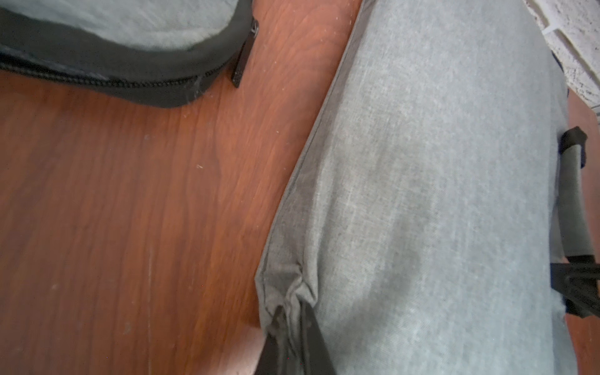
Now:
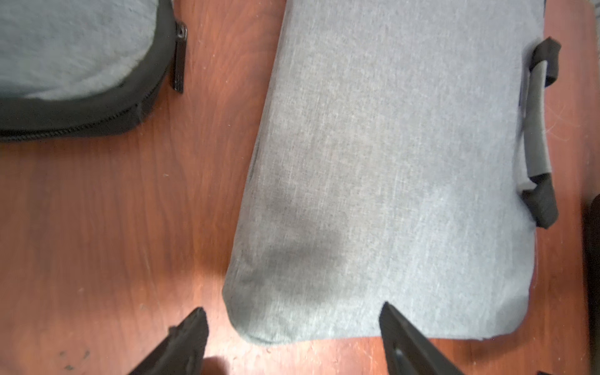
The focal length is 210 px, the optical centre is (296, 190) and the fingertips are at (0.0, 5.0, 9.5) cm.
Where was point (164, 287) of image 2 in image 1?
[162, 305]
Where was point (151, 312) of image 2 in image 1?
[135, 339]
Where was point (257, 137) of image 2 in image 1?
[303, 150]
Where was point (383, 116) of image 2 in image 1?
[455, 151]
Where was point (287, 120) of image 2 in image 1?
[352, 136]
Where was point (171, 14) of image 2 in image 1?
[250, 8]
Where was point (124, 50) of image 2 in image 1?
[197, 24]
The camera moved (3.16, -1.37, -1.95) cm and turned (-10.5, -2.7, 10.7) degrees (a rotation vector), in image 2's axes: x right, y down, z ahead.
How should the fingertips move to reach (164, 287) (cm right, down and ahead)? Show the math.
Match in image 1: (162, 305)
Lens distortion: small
Without the rotation = (162, 305) rotated by (10.5, 2.7, -10.7) degrees = (203, 276)
Shift in x = 203 - 164 = 39 px
Pixels from centre = 203 - 296 = -93 px
Depth = (focal length * move right - pixels from centre * move ahead) / shift = (210 * 3.16 - (-93) * (-1.95)) / 39 = (663.6 - 181.35) / 39 = 482.25 / 39 = 12.4 cm
Right of the camera: about -7.8 cm
Down from the camera: about 5.4 cm
From the fingertips = (right, down, depth) - fingertips = (-7.8, 5.4, 12.4) - (0.0, 5.0, 9.5) = (-7.8, 0.4, 2.9) cm
Would closing now pinch that exact spot? no
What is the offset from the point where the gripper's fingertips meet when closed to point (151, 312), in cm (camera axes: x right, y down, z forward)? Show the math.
Match in image 1: (135, 339)
Lens distortion: small
Without the rotation = (135, 339) rotated by (10.5, 2.7, -10.7) degrees = (189, 306)
Shift in x = 189 - 151 = 38 px
Pixels from centre = 189 - 296 = -107 px
Depth = (focal length * move right - pixels from centre * move ahead) / shift = (210 * 3.16 - (-107) * (-1.95)) / 38 = (663.6 - 208.65) / 38 = 454.95 / 38 = 12.0 cm
Right of the camera: about -8.3 cm
Down from the camera: about 6.6 cm
From the fingertips = (right, down, depth) - fingertips = (-8.3, 6.6, 12.0) - (0.0, 5.0, 9.5) = (-8.3, 1.6, 2.5) cm
Would closing now pinch that exact spot? no
